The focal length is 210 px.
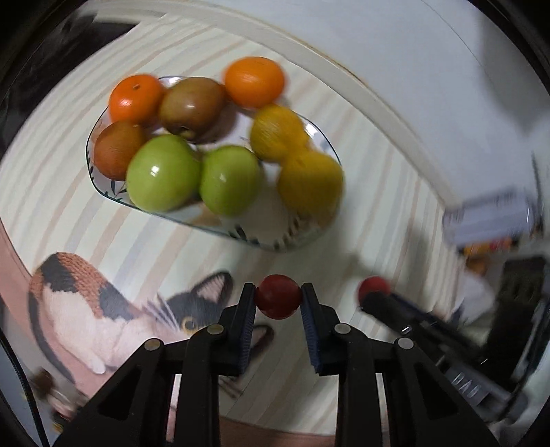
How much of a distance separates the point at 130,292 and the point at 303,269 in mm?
175

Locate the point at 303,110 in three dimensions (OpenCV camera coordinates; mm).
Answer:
(36, -170, 253)

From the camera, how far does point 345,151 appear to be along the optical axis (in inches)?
10.43

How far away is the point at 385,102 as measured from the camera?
26.6 centimetres

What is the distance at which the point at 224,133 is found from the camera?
8.00 inches

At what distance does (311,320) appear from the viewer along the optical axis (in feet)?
0.31

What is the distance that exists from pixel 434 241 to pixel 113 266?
0.48 meters

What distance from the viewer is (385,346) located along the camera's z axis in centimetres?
7.1

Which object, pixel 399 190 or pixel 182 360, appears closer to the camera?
pixel 182 360

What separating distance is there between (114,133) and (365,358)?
214 millimetres

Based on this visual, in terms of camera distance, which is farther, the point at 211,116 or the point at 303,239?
the point at 303,239

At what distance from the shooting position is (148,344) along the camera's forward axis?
2.67 inches

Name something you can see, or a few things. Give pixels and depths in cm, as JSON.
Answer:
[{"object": "striped table", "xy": [361, 227], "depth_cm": 25.2}, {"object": "small red tomato", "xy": [278, 301], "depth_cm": 11.2}, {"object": "oval plate", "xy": [275, 242], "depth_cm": 20.1}]

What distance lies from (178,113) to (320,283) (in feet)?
0.71

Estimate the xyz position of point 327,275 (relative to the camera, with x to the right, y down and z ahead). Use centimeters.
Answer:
(5.7, 4.6, 22.6)

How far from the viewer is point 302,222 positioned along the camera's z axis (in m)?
0.21

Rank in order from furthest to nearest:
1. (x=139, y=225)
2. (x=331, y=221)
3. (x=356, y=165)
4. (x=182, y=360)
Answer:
(x=356, y=165) → (x=331, y=221) → (x=139, y=225) → (x=182, y=360)

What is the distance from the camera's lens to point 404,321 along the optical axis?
0.388 feet
